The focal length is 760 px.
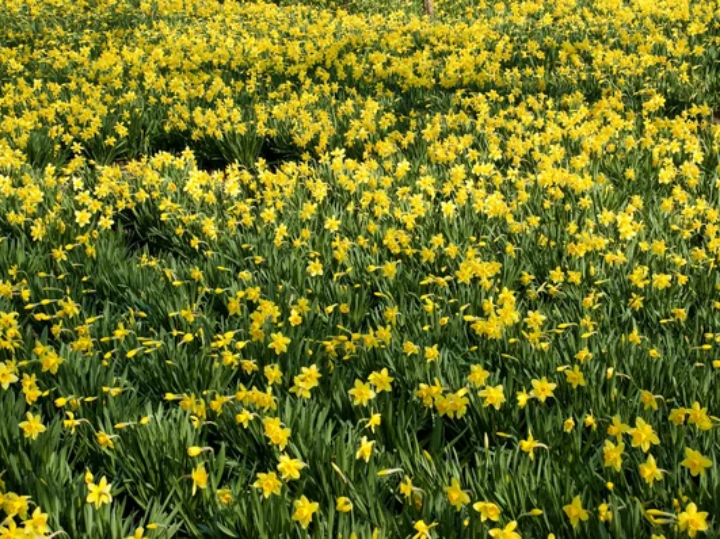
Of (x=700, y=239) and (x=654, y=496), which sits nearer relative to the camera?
(x=654, y=496)

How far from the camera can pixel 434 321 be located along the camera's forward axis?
9.66ft

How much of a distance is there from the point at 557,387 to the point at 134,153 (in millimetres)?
4440

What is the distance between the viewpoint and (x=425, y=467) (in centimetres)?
225

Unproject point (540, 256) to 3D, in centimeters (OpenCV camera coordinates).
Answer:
(82, -6, 346)

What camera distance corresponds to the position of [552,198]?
4214 mm

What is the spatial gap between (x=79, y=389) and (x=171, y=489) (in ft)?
2.18

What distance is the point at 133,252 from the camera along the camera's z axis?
4103 mm

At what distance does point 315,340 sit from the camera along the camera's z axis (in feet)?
9.54

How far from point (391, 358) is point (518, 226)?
4.25 feet

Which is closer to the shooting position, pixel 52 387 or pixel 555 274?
pixel 52 387

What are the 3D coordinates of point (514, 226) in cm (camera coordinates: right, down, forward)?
(75, -21, 371)

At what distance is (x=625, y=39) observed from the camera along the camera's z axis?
7205mm

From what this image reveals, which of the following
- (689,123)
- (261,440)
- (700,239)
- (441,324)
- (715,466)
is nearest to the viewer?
(715,466)

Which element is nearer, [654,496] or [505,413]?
[654,496]

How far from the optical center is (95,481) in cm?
236

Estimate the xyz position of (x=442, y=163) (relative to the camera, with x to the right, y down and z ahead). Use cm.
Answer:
(53, -68, 488)

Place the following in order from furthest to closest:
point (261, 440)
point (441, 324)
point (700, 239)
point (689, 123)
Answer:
point (689, 123), point (700, 239), point (441, 324), point (261, 440)

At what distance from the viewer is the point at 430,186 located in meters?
4.27

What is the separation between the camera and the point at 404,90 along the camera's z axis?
6.34 m

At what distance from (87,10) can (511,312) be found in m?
10.9

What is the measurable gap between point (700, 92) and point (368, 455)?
497 centimetres

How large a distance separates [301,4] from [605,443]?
38.2 ft
